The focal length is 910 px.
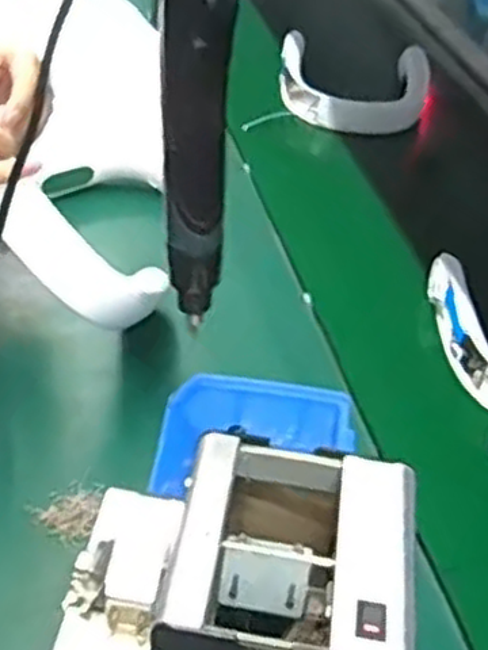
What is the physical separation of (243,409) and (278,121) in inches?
24.14

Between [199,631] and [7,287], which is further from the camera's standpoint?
[7,287]

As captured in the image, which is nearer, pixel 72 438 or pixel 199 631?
pixel 199 631

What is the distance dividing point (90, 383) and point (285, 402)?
0.18 metres

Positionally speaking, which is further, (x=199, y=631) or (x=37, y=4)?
(x=37, y=4)

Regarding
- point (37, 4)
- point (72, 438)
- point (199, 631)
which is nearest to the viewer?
point (199, 631)

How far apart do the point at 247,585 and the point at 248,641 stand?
0.06 meters

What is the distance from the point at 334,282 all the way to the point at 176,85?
0.72 m

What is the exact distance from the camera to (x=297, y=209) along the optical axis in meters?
1.18

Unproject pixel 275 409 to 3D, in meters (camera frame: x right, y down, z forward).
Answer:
(0.024, 0.063, 0.688)

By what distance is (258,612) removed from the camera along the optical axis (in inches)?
19.32

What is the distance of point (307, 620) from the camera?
494mm

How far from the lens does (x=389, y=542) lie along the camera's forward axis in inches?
18.83

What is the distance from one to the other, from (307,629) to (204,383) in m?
0.23

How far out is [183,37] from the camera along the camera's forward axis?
43.6cm

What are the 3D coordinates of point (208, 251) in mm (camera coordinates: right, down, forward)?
(-20, -42, 512)

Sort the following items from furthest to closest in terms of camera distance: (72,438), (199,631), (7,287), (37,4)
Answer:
(37,4) > (7,287) > (72,438) > (199,631)

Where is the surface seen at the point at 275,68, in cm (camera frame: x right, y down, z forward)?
(4.4, -35.5, 123.6)

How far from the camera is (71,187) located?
38.02 inches

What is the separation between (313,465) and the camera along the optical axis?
518 mm

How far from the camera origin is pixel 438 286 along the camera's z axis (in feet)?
2.94

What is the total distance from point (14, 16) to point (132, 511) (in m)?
0.89

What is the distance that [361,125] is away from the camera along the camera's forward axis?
120.7 cm
